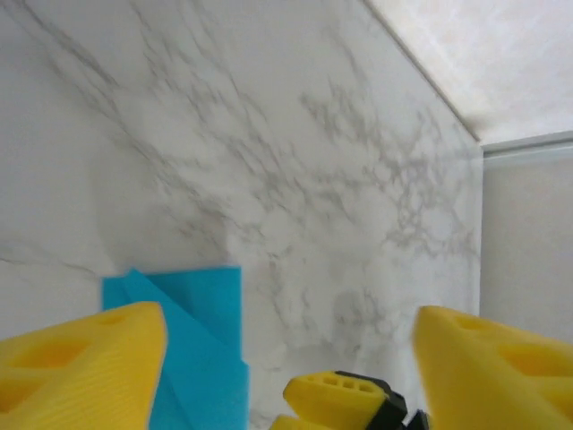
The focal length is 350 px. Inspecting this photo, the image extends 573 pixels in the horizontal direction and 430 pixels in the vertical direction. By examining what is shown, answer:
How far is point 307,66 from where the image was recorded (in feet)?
1.100

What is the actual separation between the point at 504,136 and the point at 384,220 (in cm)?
46.2

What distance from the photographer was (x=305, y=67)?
33.3cm

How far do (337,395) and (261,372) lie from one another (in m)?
0.077

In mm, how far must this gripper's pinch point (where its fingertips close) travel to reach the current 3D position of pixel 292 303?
215

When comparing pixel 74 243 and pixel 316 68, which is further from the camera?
pixel 316 68

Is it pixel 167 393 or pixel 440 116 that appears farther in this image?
pixel 440 116

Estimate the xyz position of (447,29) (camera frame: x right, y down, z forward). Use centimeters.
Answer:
(20.9, -23.8, 44.9)

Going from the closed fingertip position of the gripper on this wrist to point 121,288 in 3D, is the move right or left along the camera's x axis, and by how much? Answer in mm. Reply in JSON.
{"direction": "left", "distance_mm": 97}

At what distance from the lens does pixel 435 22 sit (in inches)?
17.39

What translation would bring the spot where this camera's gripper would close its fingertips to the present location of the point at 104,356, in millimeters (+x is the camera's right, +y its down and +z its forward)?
(-35, -3, -30)

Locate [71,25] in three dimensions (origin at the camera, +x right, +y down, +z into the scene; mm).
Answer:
(-119, -104, 192)

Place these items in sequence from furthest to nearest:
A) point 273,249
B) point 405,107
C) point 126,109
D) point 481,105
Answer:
1. point 481,105
2. point 405,107
3. point 273,249
4. point 126,109

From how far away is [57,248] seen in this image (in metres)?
0.182

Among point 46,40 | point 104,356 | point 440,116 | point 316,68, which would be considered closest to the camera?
point 104,356

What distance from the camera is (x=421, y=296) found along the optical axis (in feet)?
1.601

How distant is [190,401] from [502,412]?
21.6cm

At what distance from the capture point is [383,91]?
440 millimetres

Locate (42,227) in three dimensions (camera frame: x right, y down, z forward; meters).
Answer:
(-0.125, 0.007, 0.178)

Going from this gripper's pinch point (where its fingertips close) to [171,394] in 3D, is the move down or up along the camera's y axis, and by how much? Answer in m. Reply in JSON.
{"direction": "down", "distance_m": 0.086}

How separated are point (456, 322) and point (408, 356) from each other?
426 mm

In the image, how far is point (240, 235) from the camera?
0.880 ft

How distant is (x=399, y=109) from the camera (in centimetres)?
46.8

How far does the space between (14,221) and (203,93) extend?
0.466 feet

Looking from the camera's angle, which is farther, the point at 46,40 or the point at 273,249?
the point at 273,249

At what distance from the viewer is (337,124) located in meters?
0.366

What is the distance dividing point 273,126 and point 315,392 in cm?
20.6
